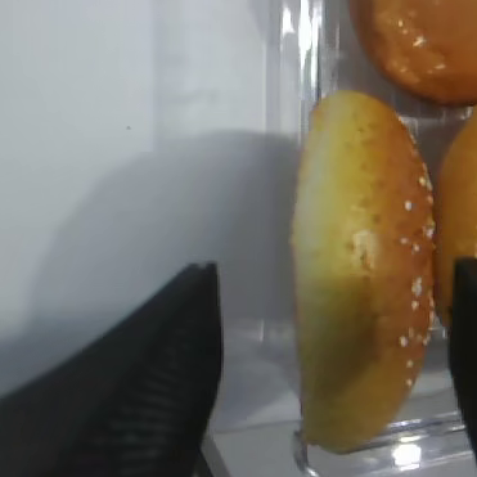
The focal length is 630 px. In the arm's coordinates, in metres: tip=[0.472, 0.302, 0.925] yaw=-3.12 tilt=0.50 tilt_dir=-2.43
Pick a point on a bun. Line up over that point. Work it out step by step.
Bun: pixel (361, 226)
Going straight down, the gripper lands at: (315, 315)
Offset right in the image ≈ 0.010 m
Offset up in the image ≈ 0.018 m
Image right, in the arm's axes = (cos(yaw), sin(yaw)) = (cos(-3.12), sin(-3.12)) = (-1.000, -0.022)
Image up, in the arm's axes = (-sin(yaw), cos(yaw)) = (0.022, -1.000)
Move = offset right · image right + offset up · image up = 0.010 · (-1.000, -0.022) + 0.018 · (0.022, -1.000) = (-0.010, -0.018) m
New position = tip + move = (0.472, 0.302) + (-0.010, -0.018) = (0.462, 0.284) m
Distance to move = √((-0.010)² + (-0.018)²) = 0.021 m
Lined up before moving (within 0.02 m)? 0.021 ≥ 0.02, so no
